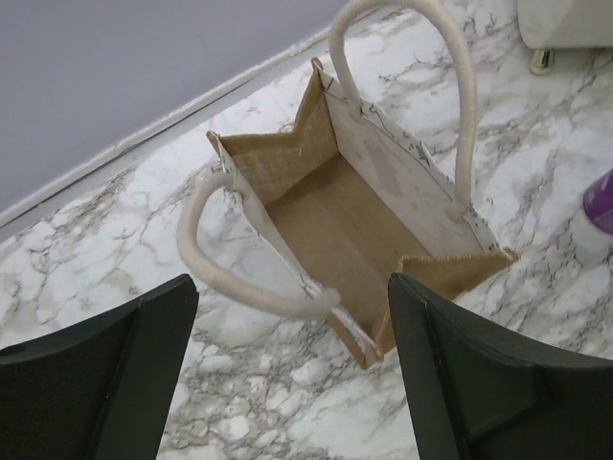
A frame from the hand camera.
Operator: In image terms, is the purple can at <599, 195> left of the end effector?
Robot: nope
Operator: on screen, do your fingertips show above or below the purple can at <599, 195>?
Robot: In the image, the fingertips are below the purple can at <599, 195>.
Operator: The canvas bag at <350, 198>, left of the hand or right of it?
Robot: Right, no doubt.
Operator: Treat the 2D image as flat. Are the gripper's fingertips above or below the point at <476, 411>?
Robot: The gripper's fingertips appear above the point at <476, 411> in the 2D image.
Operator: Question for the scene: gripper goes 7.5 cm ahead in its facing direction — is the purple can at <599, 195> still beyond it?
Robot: yep
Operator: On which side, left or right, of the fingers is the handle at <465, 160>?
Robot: Right, no doubt.
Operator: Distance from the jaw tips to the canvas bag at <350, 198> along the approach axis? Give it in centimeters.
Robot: It's 22.2 cm.
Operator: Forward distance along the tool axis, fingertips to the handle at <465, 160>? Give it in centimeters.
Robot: 9.6 cm in the pointing direction.
